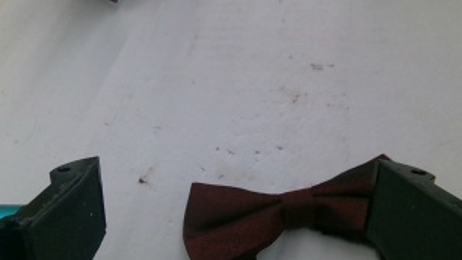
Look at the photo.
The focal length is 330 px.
I'm wondering whether the knot seen at (299, 203) is less wide than 0.04 metres.
Answer:
yes
